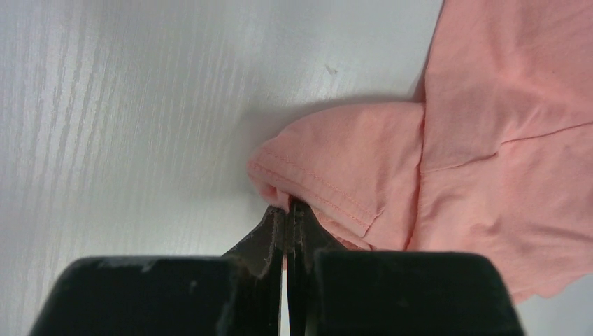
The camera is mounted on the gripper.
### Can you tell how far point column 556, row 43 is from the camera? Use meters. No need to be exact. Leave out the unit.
0.16

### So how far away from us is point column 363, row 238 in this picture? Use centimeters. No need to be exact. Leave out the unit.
17

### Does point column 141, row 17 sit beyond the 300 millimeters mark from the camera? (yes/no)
No

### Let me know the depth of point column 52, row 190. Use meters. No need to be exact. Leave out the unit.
0.13

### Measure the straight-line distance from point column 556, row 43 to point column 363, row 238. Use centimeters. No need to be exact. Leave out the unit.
15

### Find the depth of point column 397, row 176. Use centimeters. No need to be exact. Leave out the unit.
16

